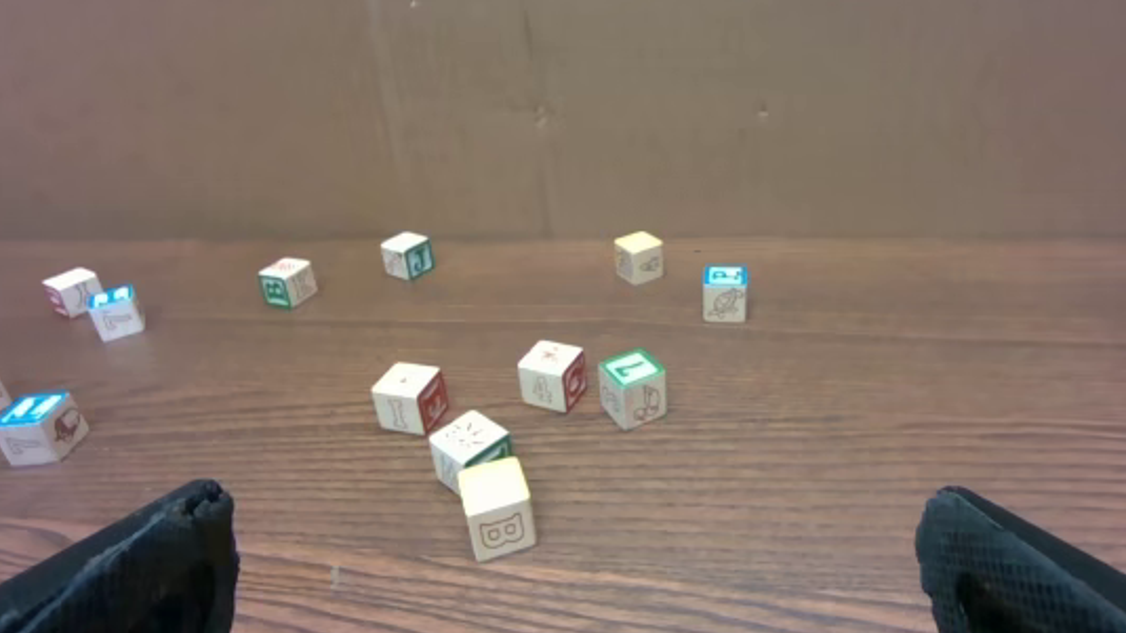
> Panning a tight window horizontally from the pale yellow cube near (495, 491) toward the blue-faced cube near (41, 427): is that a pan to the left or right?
left
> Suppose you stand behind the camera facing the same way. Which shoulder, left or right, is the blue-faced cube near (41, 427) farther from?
right
